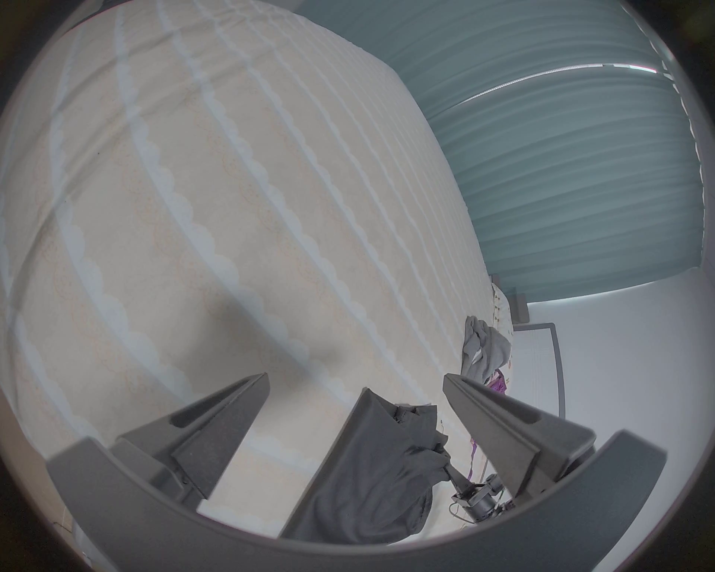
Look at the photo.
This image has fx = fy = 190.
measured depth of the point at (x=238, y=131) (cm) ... 13.3
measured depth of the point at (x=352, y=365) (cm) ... 19.5
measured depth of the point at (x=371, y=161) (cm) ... 28.7
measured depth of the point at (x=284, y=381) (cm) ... 14.1
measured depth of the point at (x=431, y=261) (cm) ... 39.1
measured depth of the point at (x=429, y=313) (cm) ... 34.9
